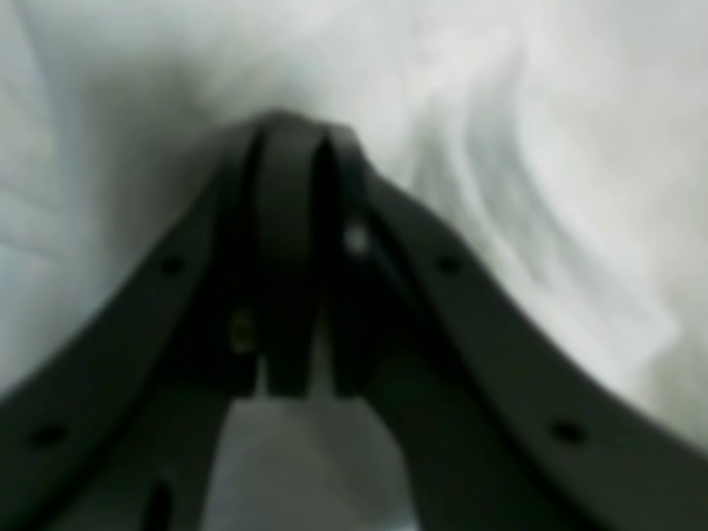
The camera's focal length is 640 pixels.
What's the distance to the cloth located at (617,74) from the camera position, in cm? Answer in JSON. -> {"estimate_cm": 13.5}
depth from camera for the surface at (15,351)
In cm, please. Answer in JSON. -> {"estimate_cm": 15.1}
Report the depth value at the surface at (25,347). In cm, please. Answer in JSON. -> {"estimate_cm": 15.1}
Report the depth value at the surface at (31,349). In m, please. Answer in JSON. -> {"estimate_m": 0.151}
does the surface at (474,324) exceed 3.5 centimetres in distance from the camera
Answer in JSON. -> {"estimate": true}
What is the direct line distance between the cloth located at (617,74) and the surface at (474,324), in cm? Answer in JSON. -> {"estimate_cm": 8.7}
